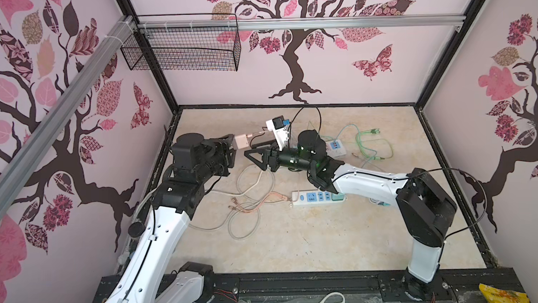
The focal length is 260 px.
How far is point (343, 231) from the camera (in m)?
0.871
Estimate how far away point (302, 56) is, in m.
1.089
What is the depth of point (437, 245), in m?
0.490
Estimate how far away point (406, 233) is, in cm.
85.7
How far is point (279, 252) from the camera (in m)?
0.828
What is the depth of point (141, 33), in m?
0.934
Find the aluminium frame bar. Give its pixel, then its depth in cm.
(117, 36), 81.1 cm
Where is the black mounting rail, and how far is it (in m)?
(378, 289), 0.760 m
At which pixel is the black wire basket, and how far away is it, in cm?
(207, 42), 96.8 cm
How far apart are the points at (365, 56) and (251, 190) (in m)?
0.720
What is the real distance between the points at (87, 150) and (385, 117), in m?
1.119
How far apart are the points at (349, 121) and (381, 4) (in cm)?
48.5
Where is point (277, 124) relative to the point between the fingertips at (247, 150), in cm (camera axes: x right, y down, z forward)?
8.9, -7.4, -5.0
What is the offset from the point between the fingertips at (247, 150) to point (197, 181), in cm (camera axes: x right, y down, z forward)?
-7.5, 5.1, -20.7
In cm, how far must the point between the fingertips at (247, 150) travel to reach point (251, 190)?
25.6
